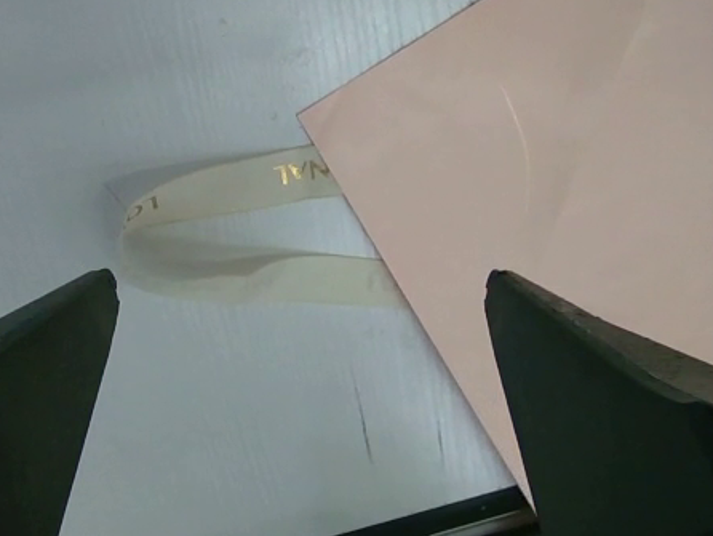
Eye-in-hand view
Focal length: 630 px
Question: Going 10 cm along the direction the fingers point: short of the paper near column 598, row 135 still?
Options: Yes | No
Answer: Yes

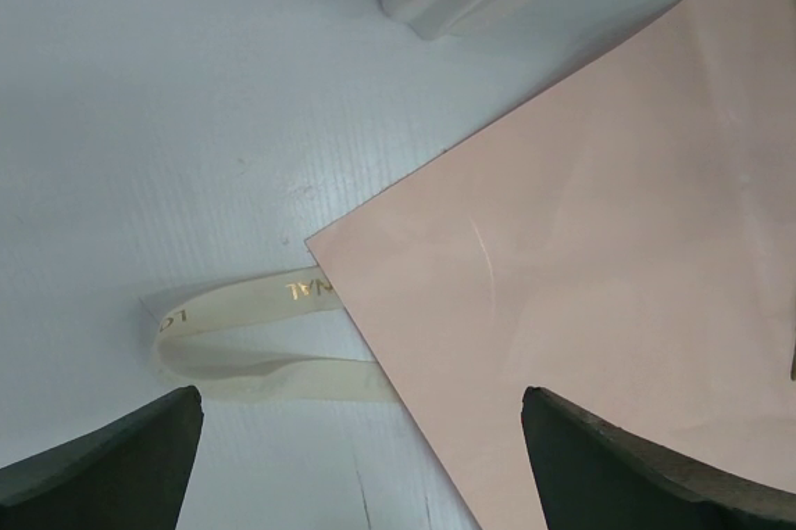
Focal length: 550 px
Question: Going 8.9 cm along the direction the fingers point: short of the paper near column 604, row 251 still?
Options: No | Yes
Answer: Yes

